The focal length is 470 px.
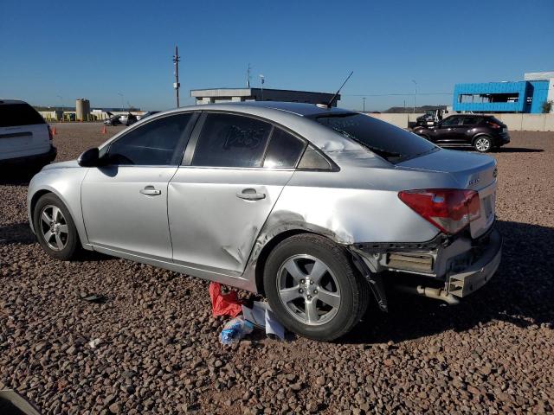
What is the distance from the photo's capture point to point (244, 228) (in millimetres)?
3369

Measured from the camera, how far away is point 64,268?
4.69 m

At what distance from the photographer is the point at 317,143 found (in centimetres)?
324

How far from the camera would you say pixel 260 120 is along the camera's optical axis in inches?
140

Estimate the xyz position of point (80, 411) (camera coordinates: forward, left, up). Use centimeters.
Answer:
(256, 106, -111)

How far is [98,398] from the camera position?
8.75ft

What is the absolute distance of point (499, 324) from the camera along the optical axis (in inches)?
139

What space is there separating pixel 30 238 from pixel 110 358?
3.41 metres

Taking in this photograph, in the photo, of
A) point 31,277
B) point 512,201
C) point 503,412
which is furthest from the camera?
point 512,201

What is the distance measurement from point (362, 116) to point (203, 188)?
152 centimetres

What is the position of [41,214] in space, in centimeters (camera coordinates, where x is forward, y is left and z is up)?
(488, 243, -8)

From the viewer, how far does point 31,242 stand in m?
5.61

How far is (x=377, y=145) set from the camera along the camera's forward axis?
3381 mm

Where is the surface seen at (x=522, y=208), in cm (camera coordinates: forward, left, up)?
(748, -388, -2)

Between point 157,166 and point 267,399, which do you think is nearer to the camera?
point 267,399

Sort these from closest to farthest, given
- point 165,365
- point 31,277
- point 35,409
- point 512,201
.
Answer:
point 35,409
point 165,365
point 31,277
point 512,201

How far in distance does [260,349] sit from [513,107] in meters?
72.6

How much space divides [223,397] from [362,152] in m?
1.76

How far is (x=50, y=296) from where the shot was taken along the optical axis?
4035mm

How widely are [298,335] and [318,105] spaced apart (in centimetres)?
195

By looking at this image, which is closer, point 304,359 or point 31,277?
point 304,359

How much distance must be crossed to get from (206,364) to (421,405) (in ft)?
4.30

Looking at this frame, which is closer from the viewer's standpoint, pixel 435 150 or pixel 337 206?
pixel 337 206
